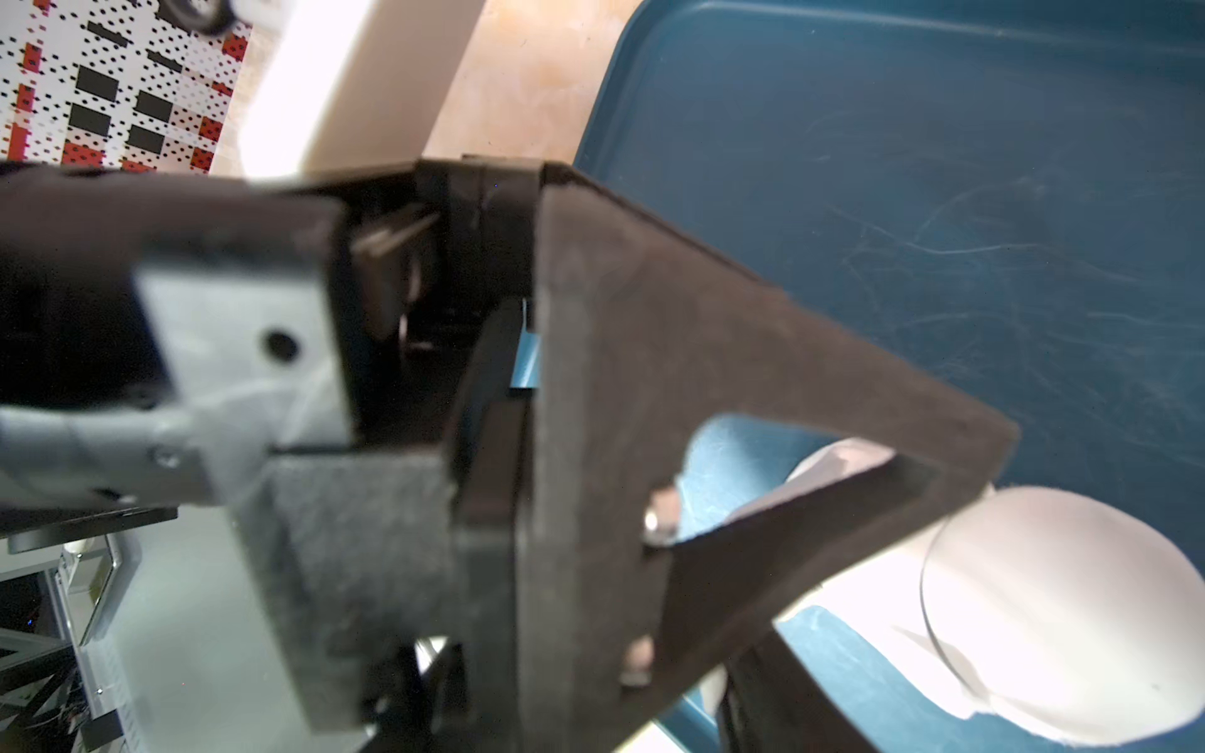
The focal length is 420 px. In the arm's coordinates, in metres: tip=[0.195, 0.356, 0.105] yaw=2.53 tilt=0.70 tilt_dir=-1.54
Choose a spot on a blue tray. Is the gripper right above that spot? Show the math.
Blue tray: pixel (943, 163)
Where the gripper would land: (704, 520)
Error right in the image ~ 0.082 m
Error up in the image ~ 0.118 m
Image right, in the arm's axes = (cos(yaw), sin(yaw)) = (cos(2.53), sin(2.53)) = (-0.819, 0.574)
Image up, in the arm's axes = (-sin(yaw), cos(yaw)) = (-0.574, -0.819)
Move = error right * image right + error up * image up = 0.082 * (-0.819, 0.574) + 0.118 * (-0.574, -0.819) = (-0.135, -0.050) m
Target = tip + move = (0.195, 0.356) + (-0.135, -0.050) = (0.060, 0.306) m
Distance to move = sqrt((-0.135)**2 + (-0.050)**2) = 0.144 m
Lined up (within 0.02 m)? 0.144 >= 0.02, so no
